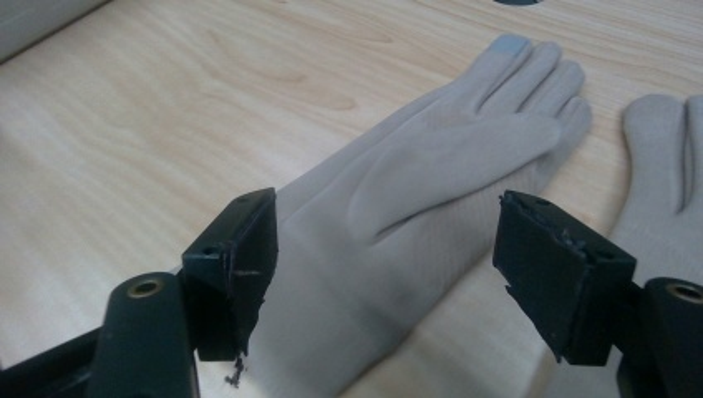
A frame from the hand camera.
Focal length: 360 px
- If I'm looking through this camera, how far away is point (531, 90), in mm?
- 206 millimeters.
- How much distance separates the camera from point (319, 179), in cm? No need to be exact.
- 19 centimeters.
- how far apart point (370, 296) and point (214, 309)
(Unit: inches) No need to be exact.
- 4 inches.
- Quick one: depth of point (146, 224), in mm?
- 182 millimeters.
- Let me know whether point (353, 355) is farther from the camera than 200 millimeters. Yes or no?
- No.
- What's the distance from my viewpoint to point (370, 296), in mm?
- 153 millimeters.
